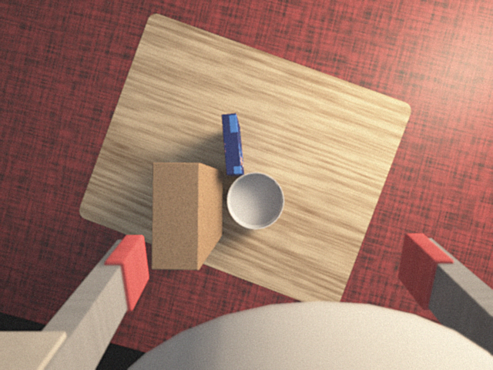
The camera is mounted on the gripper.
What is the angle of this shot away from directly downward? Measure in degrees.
2 degrees

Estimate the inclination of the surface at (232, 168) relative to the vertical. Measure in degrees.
90 degrees

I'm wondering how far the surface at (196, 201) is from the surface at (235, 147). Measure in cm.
12.0 centimetres

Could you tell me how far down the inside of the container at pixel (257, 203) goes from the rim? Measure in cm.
2.9 centimetres

